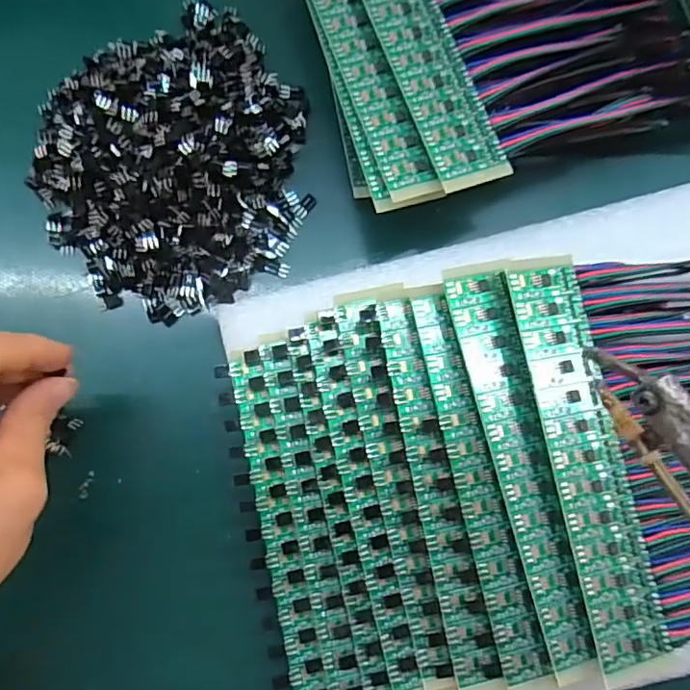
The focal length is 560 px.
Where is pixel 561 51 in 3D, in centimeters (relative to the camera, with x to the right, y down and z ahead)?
(9.6, -12.9, 27.2)

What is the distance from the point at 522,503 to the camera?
0.22 metres

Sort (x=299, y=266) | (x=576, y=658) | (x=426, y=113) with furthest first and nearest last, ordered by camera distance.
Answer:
(x=299, y=266) > (x=426, y=113) > (x=576, y=658)

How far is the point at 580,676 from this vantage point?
0.665ft

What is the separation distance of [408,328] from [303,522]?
94 millimetres

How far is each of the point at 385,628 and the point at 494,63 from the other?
0.812 ft

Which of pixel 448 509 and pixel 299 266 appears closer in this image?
pixel 448 509

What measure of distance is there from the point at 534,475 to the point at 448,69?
0.18m

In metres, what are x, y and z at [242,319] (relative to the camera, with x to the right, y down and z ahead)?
(-0.048, -0.010, 0.260)

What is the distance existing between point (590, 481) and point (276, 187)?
0.636 feet

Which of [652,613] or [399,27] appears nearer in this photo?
[652,613]

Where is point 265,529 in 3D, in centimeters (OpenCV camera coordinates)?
(-3.5, 8.0, 23.1)

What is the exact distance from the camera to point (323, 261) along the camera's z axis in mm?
278

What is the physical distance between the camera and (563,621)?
20.7 centimetres

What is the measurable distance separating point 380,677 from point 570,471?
0.11 m

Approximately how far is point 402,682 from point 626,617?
0.09 meters

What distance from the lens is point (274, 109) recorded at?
0.944ft

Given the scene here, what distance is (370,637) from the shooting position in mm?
216

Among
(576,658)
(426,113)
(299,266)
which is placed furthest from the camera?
(299,266)

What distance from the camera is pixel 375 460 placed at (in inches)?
9.07

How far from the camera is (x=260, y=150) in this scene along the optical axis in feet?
0.91

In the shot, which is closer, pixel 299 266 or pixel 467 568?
pixel 467 568

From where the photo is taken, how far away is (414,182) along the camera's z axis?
0.25 meters
